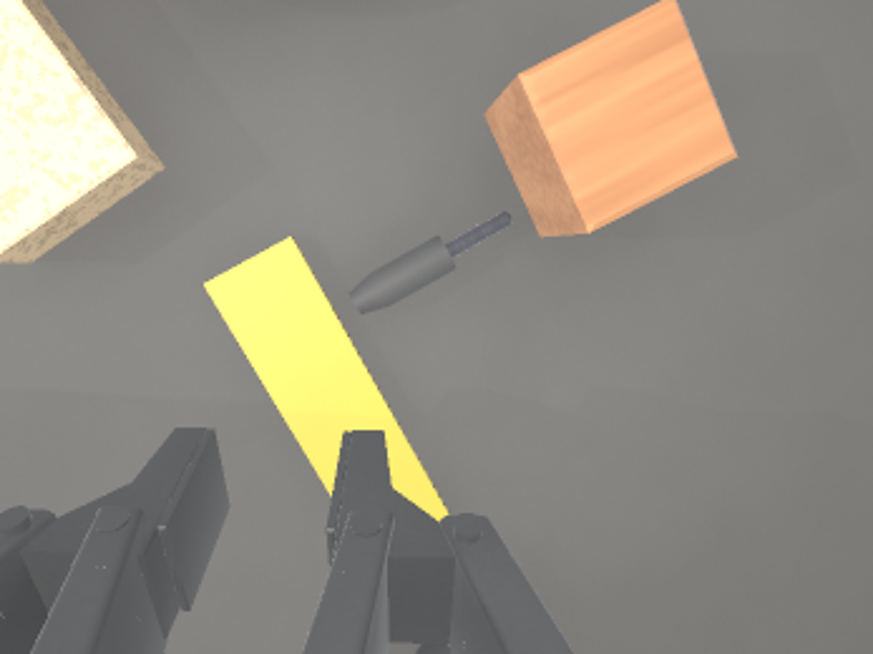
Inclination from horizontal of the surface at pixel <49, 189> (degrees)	0°
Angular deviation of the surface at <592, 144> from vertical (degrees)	90°
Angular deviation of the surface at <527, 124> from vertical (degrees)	1°
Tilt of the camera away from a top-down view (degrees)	11°
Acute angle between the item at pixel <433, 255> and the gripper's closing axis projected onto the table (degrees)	30°
